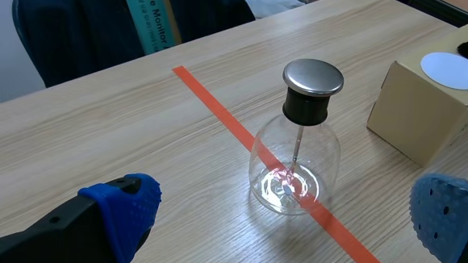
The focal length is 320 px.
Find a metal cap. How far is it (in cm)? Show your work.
Pixel: (311, 77)
Edges: (283, 77), (343, 77)
Apparent size = 343 - 283 = 60 px
Real size ≈ 4.8 cm
Depth = focal length × real size / apparent size = 320 × 4.8 / 60 = 25.6 cm
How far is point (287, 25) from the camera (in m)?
0.616
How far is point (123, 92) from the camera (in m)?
0.477
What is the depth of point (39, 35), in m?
0.521
